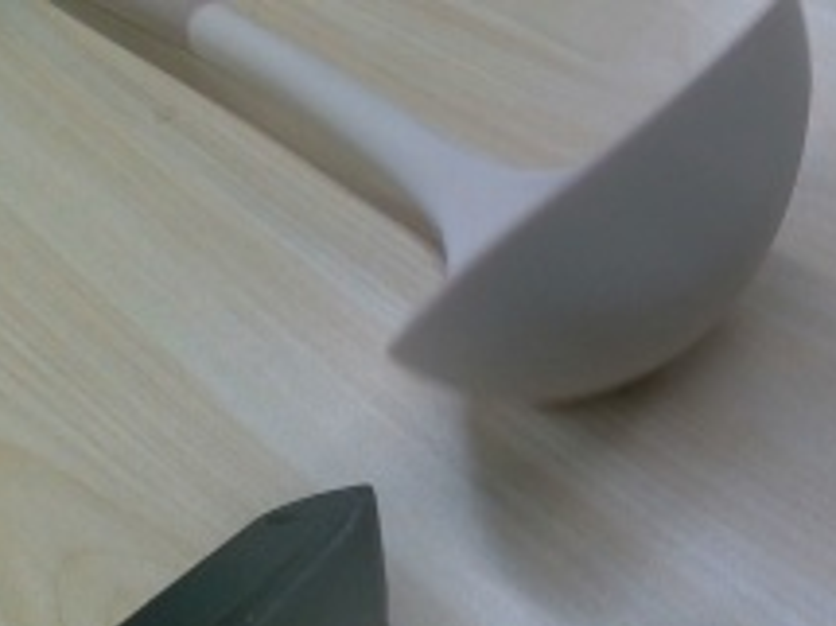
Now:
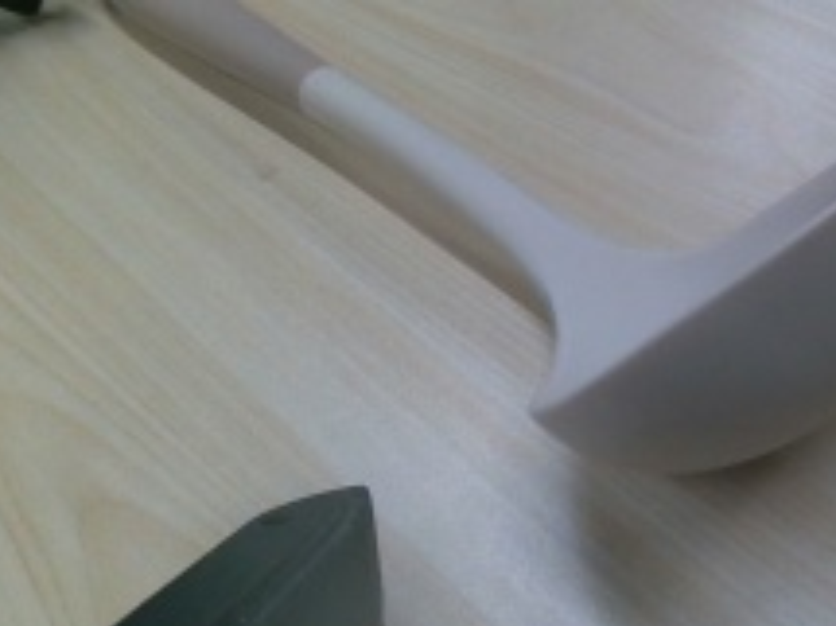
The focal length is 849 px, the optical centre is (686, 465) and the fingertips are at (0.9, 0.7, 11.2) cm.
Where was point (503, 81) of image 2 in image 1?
[405, 15]
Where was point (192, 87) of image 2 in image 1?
[88, 33]
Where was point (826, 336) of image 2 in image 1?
[689, 229]
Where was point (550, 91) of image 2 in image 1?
[455, 23]
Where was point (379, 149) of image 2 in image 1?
[274, 86]
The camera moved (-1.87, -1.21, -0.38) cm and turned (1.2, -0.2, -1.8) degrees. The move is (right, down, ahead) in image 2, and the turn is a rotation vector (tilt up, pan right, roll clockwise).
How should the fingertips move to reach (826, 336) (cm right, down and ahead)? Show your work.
Match in image 1: (689, 229)
Lens distortion: small
With the camera's turn undone = (689, 229) rotated by (-1.2, 0.2, 1.8) degrees = (699, 248)
Parallax in x = 699 - 826 = -127 px
Pixels from centre = 699 - 686 = 13 px
Depth = (focal length * move right - pixels from centre * move ahead) / parallax = (849 * (-1.87) - 13 * (-0.38)) / (-127) = (-1587.63 - (-4.94)) / (-127) = -1582.69 / (-127) = 12.5 cm
Right of the camera = (x - centre x) * depth / focal length = (826 - 686) * 12.5 / 849 = 2.1 cm
Down from the camera = (y - centre y) * depth / focal length = (336 - 465) * 12.5 / 849 = -1.9 cm
From the fingertips = (right, down, depth) - fingertips = (2.1, -1.9, 12.5) - (0.9, 0.7, 11.2) = (1.2, -2.6, 1.3) cm
If I closed now, would that point be between the fingertips? no
